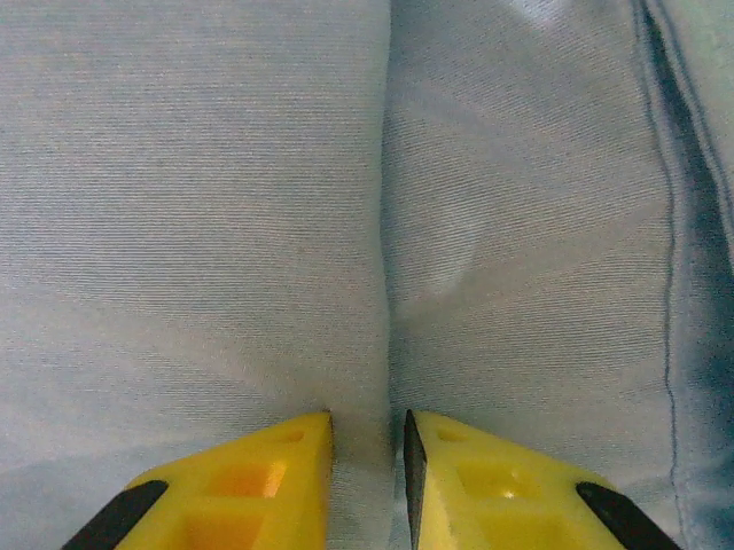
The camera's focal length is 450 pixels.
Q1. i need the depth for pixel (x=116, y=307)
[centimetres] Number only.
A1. 8.6

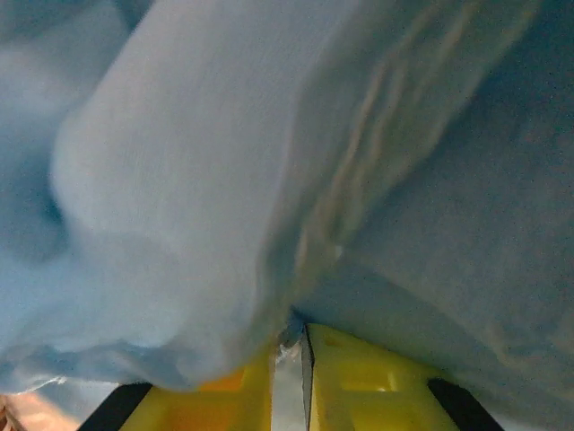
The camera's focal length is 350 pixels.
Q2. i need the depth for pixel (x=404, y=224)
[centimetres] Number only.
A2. 8.5

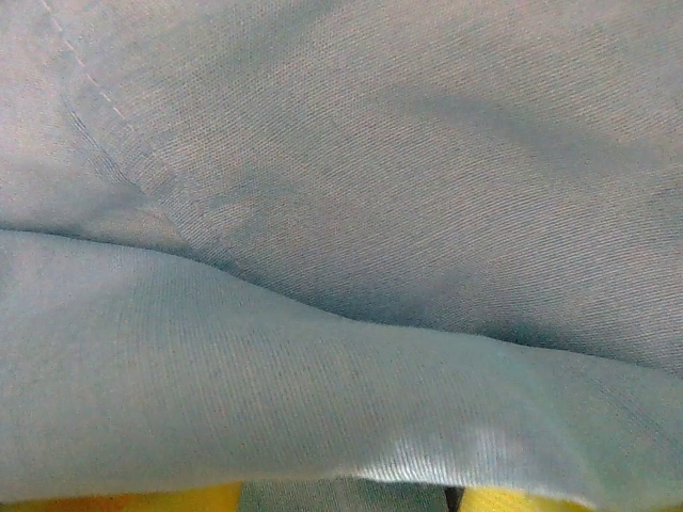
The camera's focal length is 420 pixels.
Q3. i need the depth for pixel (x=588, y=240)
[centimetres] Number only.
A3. 8.4

